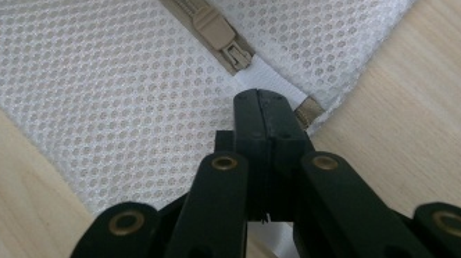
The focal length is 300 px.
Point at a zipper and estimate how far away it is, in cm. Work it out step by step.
Pixel: (204, 21)
Edge pixels: (195, 34), (217, 10)
Apparent size = sqrt((217 - 195)^2 + (34 - 10)^2) = 33 px
Actual size ≈ 1.3 cm
Distance = focal length * actual size / apparent size = 300 * 1.3 / 33 = 11.8 cm
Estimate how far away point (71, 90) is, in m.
0.119
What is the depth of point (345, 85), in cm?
11.3
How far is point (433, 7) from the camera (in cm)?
11.6
